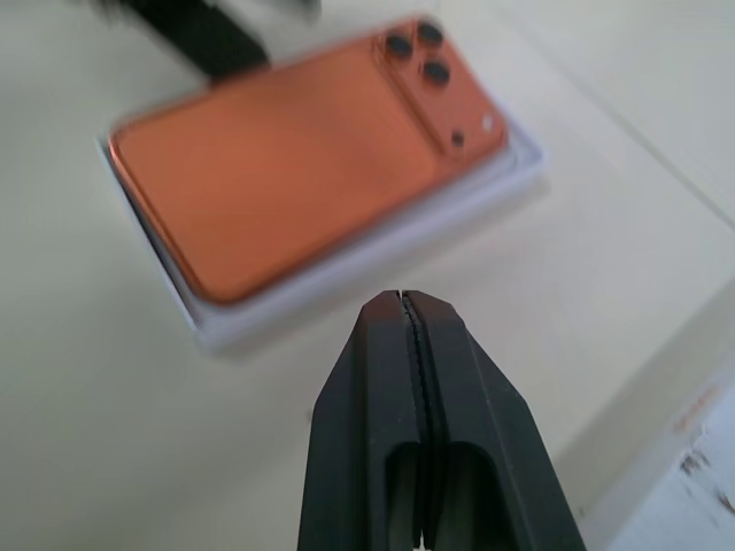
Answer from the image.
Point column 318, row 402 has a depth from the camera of 7.0 centimetres.
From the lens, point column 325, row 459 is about 6.1 centimetres away.
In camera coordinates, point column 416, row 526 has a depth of 6.3 centimetres.
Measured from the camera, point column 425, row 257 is 20.5 centimetres away.
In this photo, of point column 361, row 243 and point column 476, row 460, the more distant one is point column 361, row 243.
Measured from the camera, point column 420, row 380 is 6.8 centimetres away.
